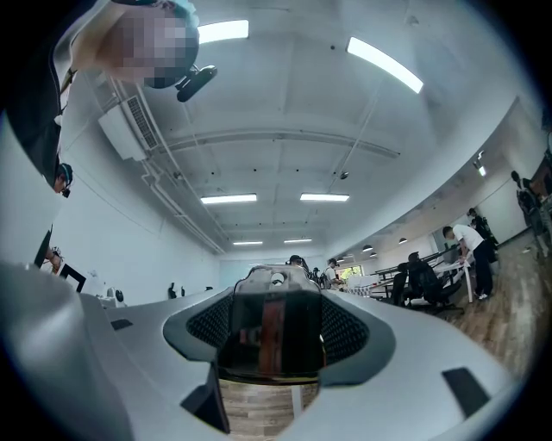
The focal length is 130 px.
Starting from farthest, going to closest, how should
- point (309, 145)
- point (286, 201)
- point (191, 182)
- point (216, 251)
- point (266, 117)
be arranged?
point (216, 251), point (286, 201), point (191, 182), point (309, 145), point (266, 117)

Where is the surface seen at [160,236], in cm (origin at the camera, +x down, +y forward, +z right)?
(34.0, 255.0, -287.1)

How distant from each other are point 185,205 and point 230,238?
3.016 m

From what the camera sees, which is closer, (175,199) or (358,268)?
(175,199)

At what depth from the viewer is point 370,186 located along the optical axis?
10.871 feet

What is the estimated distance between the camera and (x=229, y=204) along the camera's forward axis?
4173 millimetres

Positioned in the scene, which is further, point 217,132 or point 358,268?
point 358,268

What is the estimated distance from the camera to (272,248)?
20.217 feet

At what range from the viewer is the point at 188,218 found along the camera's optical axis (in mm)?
2919

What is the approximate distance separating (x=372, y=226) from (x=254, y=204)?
383.6 cm

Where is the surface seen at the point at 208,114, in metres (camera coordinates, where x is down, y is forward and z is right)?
(-1.758, 1.567, -1.106)

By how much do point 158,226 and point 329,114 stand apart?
170.02 inches

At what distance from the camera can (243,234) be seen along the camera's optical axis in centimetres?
620.4

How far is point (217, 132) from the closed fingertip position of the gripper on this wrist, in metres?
2.607

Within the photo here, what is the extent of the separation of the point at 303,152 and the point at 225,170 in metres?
1.875

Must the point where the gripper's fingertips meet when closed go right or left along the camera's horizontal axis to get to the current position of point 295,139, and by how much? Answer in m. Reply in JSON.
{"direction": "right", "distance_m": 0.344}

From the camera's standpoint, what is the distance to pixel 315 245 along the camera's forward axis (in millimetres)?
6278

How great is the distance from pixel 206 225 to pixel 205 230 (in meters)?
0.217

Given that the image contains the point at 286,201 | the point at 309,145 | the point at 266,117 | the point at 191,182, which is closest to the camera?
the point at 266,117

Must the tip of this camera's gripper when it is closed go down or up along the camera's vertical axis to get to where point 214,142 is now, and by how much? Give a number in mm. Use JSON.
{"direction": "up", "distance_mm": 1506}

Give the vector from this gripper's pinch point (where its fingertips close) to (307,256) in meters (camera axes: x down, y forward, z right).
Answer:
(1.583, 5.963, 1.497)

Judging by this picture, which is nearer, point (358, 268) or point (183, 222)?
point (183, 222)

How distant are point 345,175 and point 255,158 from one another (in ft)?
6.248

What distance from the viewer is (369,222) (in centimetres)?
347.0

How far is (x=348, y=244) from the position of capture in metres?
4.519

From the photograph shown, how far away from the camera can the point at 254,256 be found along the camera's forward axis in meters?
5.964

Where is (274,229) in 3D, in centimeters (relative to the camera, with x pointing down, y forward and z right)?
(30.9, 577.0, -9.6)
